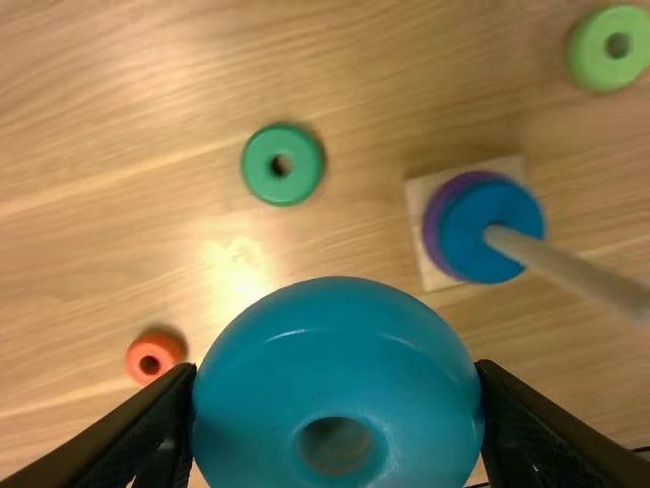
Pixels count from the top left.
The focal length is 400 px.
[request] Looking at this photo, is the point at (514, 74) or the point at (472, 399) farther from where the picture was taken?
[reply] The point at (514, 74).
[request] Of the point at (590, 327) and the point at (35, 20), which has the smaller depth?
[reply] The point at (35, 20).
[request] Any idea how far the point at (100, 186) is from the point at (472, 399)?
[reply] 0.310 metres.
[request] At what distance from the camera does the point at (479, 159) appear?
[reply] 0.295 metres.
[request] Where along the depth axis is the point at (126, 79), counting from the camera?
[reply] 0.283 metres.
